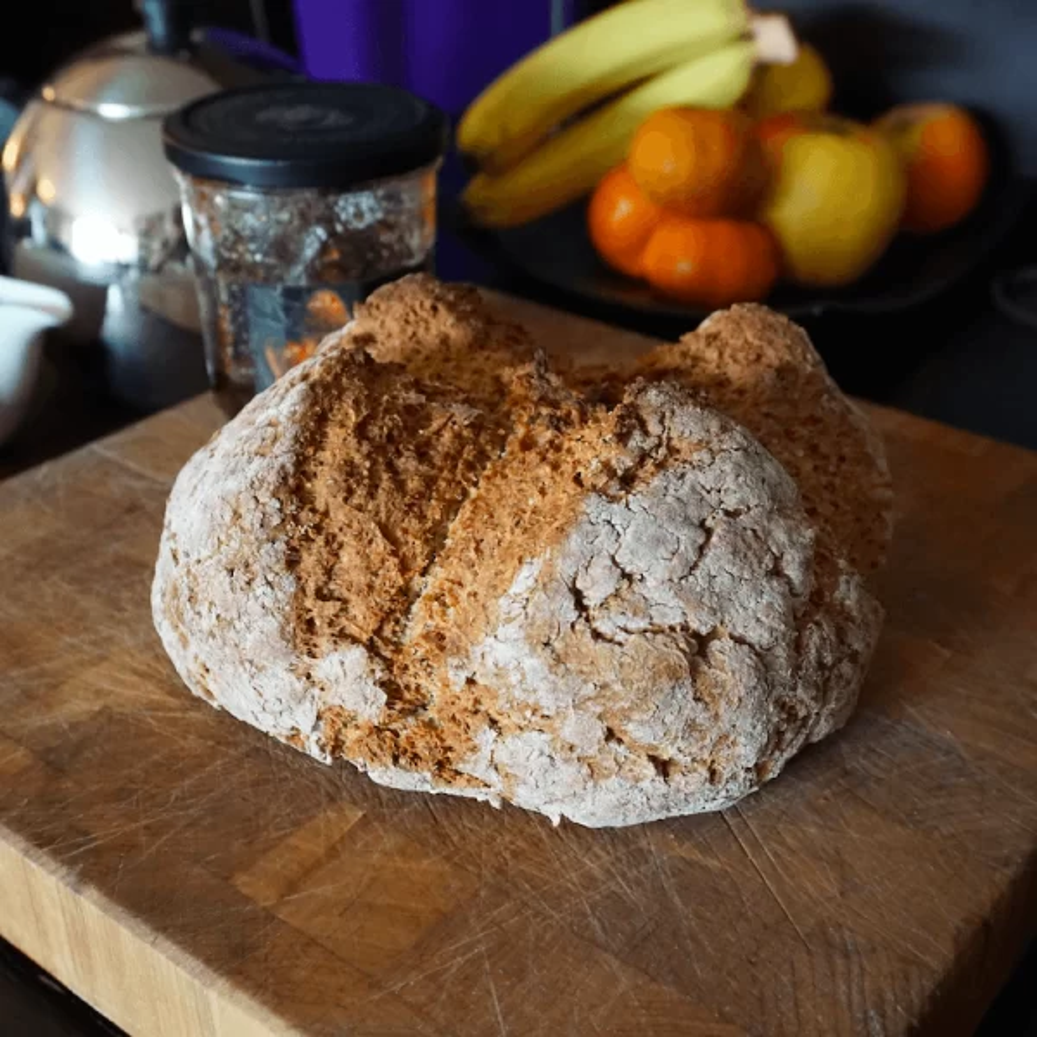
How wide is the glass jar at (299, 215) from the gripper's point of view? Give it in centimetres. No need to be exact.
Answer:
10 centimetres
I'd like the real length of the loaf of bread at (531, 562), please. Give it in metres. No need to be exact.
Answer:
0.19 metres
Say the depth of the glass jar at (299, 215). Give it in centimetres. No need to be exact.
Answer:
68 centimetres
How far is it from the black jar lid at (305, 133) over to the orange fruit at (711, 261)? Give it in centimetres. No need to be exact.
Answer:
18 centimetres
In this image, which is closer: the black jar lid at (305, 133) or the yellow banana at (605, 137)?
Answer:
The black jar lid
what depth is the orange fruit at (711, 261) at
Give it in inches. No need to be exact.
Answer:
30 inches
